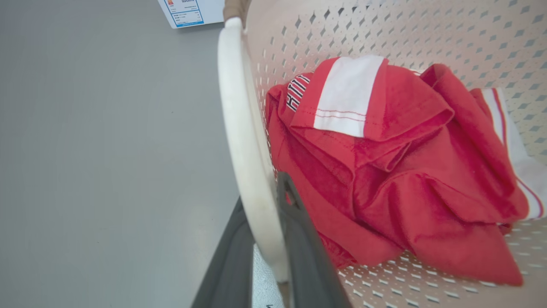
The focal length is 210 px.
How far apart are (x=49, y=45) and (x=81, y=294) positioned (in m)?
0.296

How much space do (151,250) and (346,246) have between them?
0.566ft

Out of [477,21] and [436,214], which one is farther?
[477,21]

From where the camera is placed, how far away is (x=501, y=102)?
6.76 inches

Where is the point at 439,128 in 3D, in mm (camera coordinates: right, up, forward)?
(113, 14, 136)

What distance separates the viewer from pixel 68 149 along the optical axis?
21.5 centimetres

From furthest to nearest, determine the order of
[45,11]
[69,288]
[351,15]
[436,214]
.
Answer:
[45,11] → [69,288] → [351,15] → [436,214]

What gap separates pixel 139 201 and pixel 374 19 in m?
0.265

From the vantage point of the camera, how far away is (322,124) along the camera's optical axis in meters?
0.152

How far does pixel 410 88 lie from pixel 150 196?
0.243m

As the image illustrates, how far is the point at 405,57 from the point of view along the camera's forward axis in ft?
0.642

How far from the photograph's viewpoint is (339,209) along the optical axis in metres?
0.145

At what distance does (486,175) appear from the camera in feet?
0.458

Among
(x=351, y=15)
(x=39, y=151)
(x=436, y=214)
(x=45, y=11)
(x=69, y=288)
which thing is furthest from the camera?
(x=45, y=11)

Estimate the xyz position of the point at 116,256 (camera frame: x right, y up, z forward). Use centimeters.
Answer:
(-14.6, -10.1, 18.9)

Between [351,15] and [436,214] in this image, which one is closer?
[436,214]

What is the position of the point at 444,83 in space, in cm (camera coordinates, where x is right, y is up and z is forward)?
(13.5, 5.1, 15.7)

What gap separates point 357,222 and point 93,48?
0.344m

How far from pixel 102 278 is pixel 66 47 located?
0.275m

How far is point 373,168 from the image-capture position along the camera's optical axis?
0.472 ft

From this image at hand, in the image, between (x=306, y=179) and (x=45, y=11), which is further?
(x=45, y=11)

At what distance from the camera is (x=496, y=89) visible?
18.4 cm

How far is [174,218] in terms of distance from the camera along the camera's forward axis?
0.196 metres
